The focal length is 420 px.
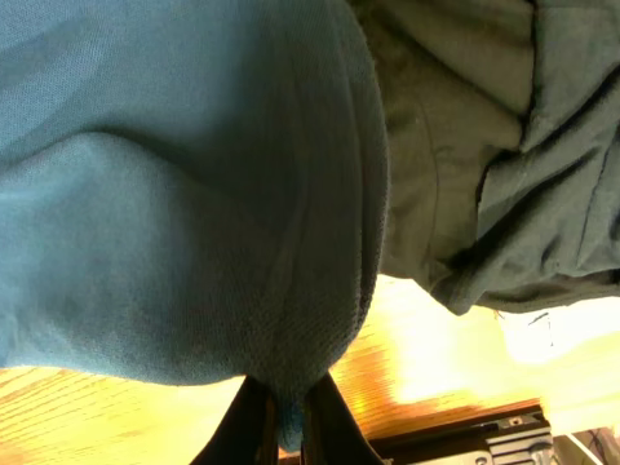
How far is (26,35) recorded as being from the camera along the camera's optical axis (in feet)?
0.536

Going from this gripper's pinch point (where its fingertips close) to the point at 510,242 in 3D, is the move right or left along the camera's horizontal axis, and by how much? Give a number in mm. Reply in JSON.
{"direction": "right", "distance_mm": 102}

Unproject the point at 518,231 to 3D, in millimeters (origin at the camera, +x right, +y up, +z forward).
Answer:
(100, 0, 206)

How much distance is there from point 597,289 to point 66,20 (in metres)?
0.300

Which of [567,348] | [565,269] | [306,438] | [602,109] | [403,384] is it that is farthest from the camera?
[403,384]

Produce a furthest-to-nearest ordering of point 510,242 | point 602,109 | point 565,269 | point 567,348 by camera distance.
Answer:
point 567,348
point 565,269
point 510,242
point 602,109

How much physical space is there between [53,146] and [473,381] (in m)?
0.323

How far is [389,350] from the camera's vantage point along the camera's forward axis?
1.004 feet

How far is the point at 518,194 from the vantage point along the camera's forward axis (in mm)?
206

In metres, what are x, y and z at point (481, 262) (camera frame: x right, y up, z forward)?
(0.084, -0.015, 0.211)

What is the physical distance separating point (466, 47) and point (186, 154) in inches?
4.76

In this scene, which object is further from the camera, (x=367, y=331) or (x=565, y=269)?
(x=367, y=331)

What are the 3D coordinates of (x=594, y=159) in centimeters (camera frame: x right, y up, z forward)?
(12.4, 3.2, 18.7)

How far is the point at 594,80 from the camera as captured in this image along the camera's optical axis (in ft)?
0.564

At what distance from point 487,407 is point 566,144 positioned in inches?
9.85

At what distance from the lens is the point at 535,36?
0.170m

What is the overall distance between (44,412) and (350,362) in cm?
25.8

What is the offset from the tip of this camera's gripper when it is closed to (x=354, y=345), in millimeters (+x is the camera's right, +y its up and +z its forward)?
(36, -46, 206)

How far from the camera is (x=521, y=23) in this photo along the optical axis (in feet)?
0.555

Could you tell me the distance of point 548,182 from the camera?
0.198 m

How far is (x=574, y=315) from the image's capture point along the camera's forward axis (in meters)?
0.263

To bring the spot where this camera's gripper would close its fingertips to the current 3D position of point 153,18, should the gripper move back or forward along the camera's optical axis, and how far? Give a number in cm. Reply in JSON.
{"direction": "forward", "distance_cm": 6.2}

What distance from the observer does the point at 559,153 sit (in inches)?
7.29

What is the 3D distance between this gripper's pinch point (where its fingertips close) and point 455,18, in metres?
0.152

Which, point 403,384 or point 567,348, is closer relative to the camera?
point 567,348

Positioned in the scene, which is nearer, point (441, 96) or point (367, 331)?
point (441, 96)

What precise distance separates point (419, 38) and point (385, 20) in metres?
0.015
